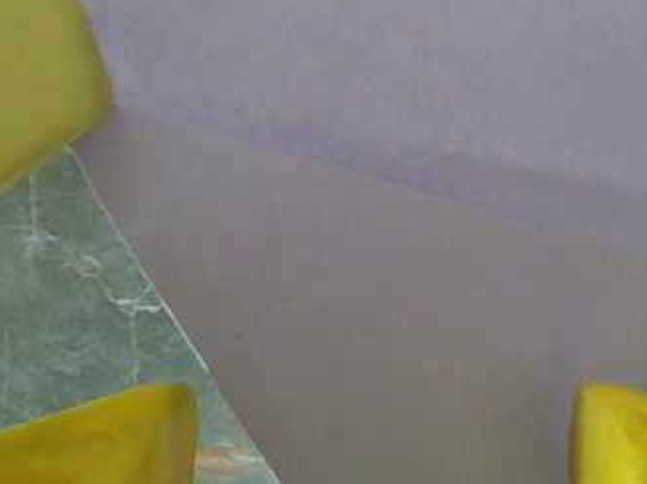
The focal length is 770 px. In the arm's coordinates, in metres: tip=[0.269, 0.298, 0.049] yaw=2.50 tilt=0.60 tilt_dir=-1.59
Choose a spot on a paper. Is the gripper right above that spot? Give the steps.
Paper: at (404, 341)
Where the gripper would land: (443, 373)
Error right in the picture ≈ -0.006 m
Error up in the picture ≈ 0.004 m
Picture right, in the arm's axes = (cos(yaw), sin(yaw)) = (cos(2.50), sin(2.50)) = (-0.801, 0.598)
Picture up, in the arm's axes = (-sin(yaw), cos(yaw)) = (-0.598, -0.801)
Move = error right × picture right + error up × picture up = -0.006 × (-0.801, 0.598) + 0.004 × (-0.598, -0.801) = (0.002, -0.007) m
New position = tip + move = (0.269, 0.298) + (0.002, -0.007) = (0.271, 0.291) m
Length of the move = √(0.002² + (-0.007)²) = 0.007 m
Lined up (within 0.02 m)? 0.007 < 0.02, so yes
